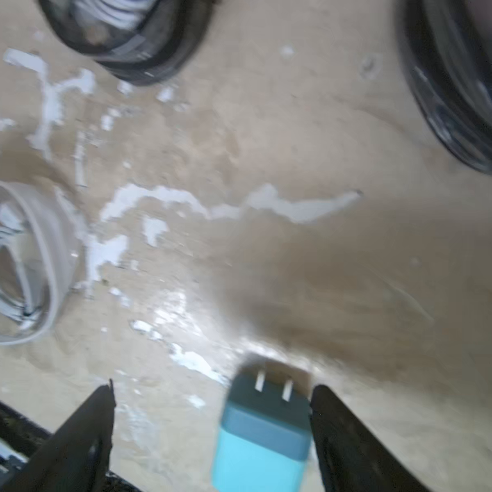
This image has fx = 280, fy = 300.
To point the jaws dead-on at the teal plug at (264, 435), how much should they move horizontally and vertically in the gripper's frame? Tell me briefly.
Move the gripper 2cm to the right and 4cm down.
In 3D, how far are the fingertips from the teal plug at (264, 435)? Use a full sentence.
From the fingertips, the distance to the teal plug at (264, 435) comes to 5cm.
